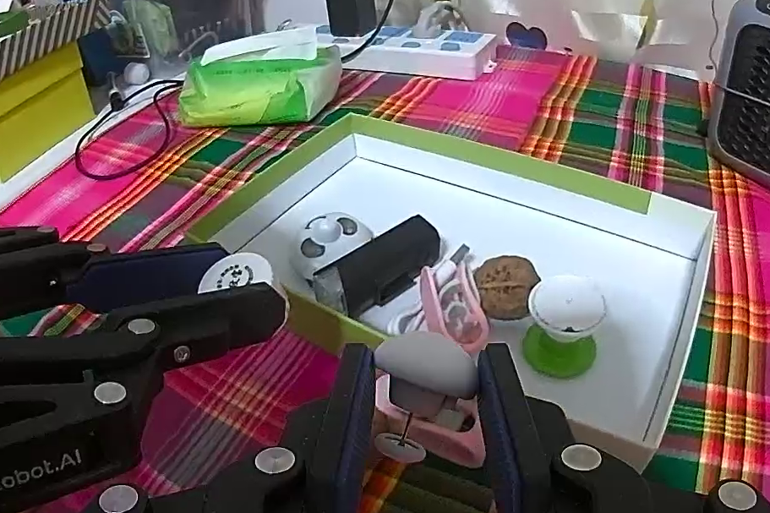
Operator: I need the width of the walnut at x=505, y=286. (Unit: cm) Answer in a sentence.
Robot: The walnut at x=505, y=286 is approximately 2.8 cm in width.
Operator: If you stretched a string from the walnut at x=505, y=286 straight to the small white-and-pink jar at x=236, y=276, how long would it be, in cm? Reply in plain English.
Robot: Straight-line distance, the walnut at x=505, y=286 to the small white-and-pink jar at x=236, y=276: 11.8 cm.
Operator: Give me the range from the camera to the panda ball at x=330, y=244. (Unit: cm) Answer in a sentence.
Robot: In camera coordinates, the panda ball at x=330, y=244 has a depth of 26.3 cm.
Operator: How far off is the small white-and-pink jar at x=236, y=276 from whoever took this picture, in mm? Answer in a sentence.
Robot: The estimated depth of the small white-and-pink jar at x=236, y=276 from the camera is 161 mm.
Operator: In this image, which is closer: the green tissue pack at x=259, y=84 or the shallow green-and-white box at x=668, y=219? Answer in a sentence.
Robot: Of the green tissue pack at x=259, y=84 and the shallow green-and-white box at x=668, y=219, nearest the camera position is the shallow green-and-white box.
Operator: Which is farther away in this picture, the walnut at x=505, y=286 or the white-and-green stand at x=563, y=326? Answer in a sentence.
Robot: Seen from the camera, of the walnut at x=505, y=286 and the white-and-green stand at x=563, y=326 the further one is the walnut.
